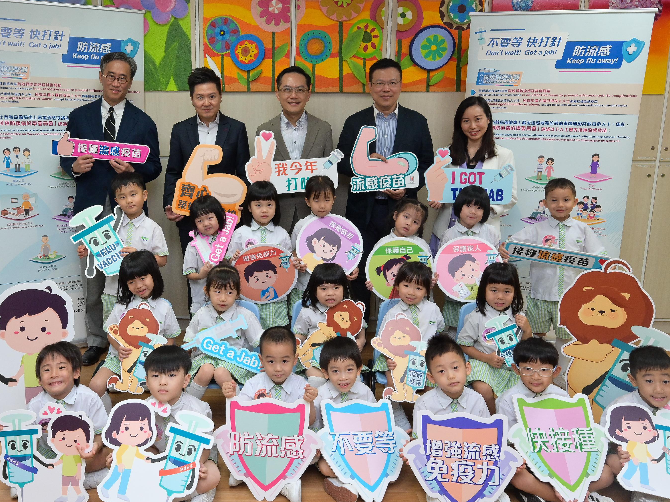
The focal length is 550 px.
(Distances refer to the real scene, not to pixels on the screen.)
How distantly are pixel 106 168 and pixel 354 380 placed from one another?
2.21 m

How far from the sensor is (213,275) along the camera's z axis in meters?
2.89

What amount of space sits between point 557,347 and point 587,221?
928 mm

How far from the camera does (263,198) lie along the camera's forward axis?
10.7 feet

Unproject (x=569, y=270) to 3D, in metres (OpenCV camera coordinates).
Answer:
(1.39, 0.11, 3.38)

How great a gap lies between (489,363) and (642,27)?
103 inches

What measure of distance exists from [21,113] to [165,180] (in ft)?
3.37

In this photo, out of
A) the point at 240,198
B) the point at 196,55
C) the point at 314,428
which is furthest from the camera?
the point at 196,55

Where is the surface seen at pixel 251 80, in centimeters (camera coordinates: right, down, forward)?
(-63, -129, 411)

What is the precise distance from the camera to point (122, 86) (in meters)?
3.54

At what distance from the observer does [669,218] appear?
454 centimetres

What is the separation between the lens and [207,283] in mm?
2919

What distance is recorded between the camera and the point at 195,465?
2226 millimetres

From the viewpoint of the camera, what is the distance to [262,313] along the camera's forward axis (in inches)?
126

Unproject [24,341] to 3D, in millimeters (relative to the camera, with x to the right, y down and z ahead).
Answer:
(-1534, 448, 2633)

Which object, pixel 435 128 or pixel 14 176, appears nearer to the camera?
pixel 14 176

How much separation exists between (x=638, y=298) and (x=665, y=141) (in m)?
2.17

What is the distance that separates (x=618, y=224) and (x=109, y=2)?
4.01 m

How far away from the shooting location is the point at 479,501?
7.58ft

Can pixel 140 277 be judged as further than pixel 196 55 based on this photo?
No

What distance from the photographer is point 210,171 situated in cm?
347

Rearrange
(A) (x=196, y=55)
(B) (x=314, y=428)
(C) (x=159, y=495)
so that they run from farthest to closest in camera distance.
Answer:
1. (A) (x=196, y=55)
2. (B) (x=314, y=428)
3. (C) (x=159, y=495)

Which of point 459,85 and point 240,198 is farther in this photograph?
point 459,85
